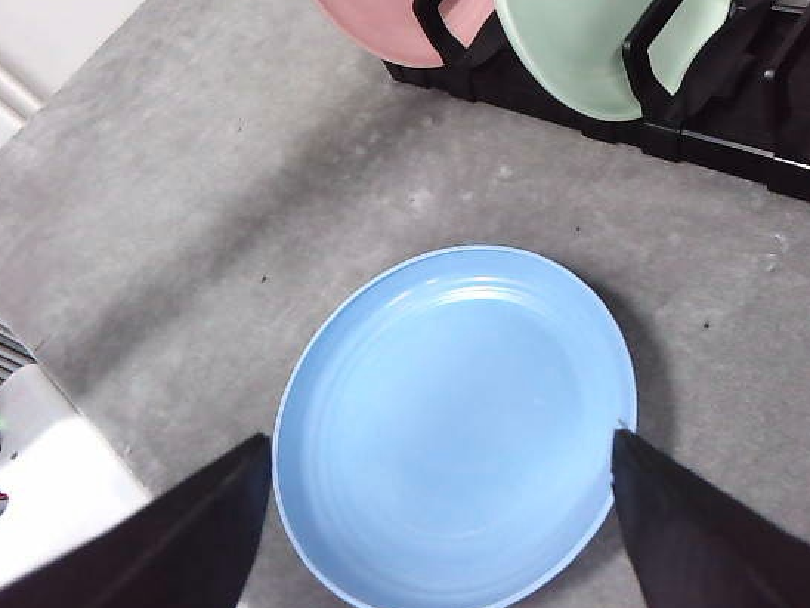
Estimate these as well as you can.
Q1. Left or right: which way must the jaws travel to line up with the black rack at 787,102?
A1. Going by the photo, right.

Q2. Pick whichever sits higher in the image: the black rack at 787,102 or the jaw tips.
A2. The black rack at 787,102 is higher in the image.

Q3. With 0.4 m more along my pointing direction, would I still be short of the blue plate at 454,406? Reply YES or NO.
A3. NO

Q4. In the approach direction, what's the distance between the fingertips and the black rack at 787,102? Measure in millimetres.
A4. Close to 237 mm.

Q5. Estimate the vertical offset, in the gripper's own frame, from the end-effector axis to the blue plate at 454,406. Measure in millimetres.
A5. The gripper should go 115 mm down.

